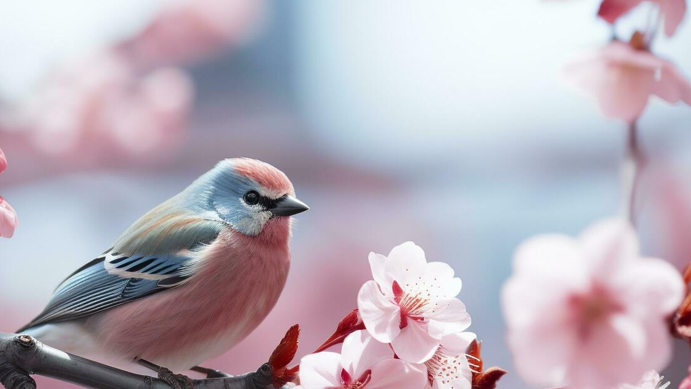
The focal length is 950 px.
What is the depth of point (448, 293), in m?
0.238
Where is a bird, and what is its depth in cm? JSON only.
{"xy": [172, 281], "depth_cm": 33.7}
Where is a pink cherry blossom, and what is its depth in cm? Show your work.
Location: (589, 309)
Edge pixels: (506, 322), (684, 291)
Size in the image = √((684 - 506)² + (322 - 291)²) = 181 px
Real size ≈ 3.8 cm
Distance = focal length · real size / size in the image = 950 · 3.8 / 181 = 19.9 cm
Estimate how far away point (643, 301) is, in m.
0.198
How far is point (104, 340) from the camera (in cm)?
33.8
